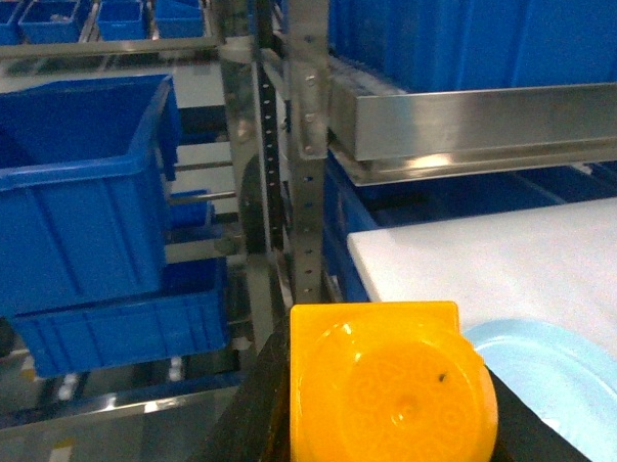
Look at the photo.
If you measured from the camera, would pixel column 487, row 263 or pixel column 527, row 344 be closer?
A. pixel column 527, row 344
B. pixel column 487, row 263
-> A
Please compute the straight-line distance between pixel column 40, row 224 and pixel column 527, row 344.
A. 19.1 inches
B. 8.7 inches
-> A
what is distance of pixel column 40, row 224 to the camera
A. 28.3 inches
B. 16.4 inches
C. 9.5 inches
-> B
